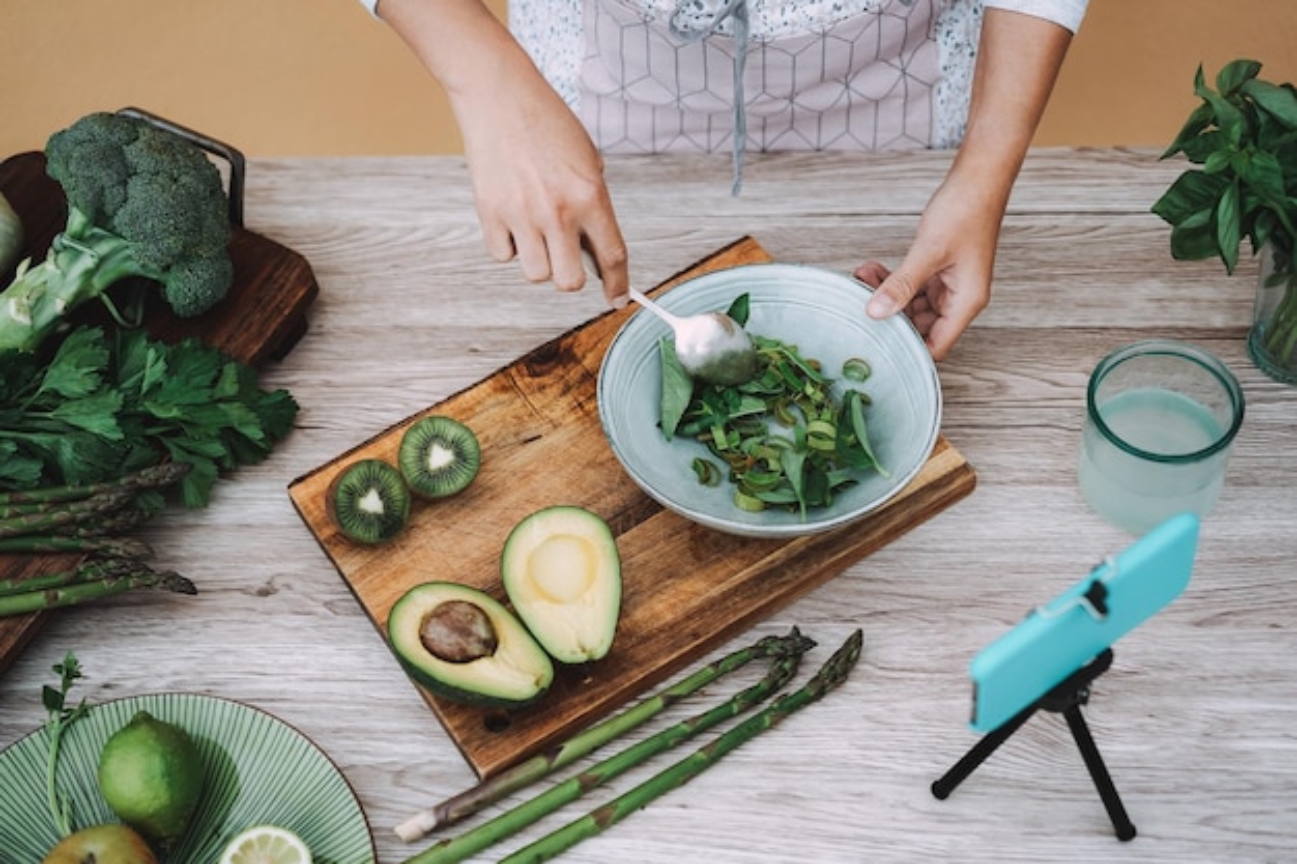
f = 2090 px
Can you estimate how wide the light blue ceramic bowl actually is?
20.2 centimeters
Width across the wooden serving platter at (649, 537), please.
23.8 centimeters
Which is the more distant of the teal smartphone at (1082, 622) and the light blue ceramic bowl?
the light blue ceramic bowl
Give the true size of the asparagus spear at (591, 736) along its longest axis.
24.6 centimeters
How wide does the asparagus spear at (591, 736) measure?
1.2 centimeters
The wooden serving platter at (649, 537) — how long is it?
38.9 centimeters
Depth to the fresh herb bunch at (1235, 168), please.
117.9 centimeters
